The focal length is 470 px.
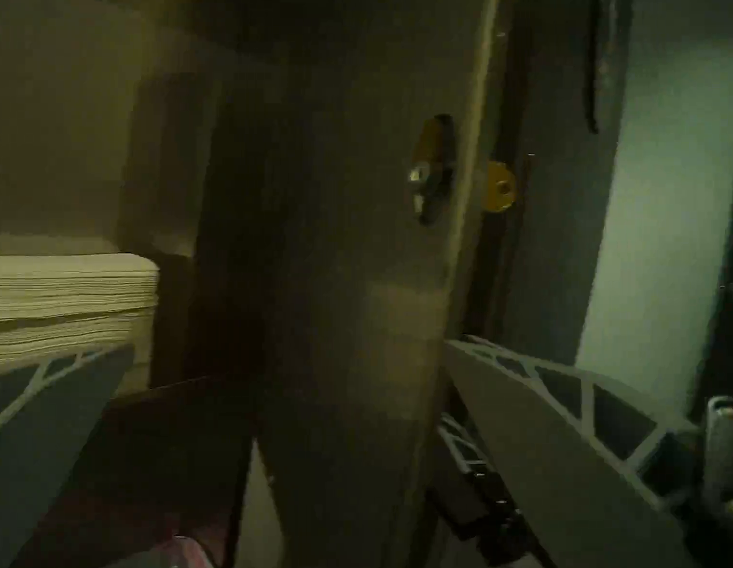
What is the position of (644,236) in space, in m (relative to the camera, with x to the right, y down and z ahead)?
(1.446, -0.227, 2.476)

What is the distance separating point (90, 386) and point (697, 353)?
2.91m

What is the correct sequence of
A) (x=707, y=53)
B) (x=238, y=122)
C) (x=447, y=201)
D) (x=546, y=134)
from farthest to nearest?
(x=707, y=53), (x=546, y=134), (x=238, y=122), (x=447, y=201)

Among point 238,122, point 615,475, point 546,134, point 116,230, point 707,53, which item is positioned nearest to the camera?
point 615,475

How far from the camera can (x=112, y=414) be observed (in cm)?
42.8

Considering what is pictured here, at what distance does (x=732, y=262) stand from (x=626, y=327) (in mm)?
616

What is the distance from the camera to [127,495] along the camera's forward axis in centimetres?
48.8

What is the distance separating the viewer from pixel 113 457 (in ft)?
1.47

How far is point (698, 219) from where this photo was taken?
2323 mm

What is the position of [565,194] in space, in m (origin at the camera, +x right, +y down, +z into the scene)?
(0.276, -0.119, 0.658)

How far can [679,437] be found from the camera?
2.81 inches

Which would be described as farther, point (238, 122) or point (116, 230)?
point (238, 122)

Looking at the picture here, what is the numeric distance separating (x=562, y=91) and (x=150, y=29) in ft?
1.53

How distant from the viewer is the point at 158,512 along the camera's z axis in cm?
53.8

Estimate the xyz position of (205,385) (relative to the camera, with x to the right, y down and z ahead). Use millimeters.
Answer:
(-176, 118, 515)

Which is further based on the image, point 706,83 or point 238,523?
point 706,83

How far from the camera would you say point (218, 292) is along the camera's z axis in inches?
19.54

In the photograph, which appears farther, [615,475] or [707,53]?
[707,53]

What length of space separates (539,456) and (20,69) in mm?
388

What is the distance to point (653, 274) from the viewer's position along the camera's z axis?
2.48 m

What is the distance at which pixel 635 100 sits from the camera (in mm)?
2398

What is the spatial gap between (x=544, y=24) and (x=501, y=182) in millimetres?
351

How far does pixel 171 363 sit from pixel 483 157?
1.342 feet
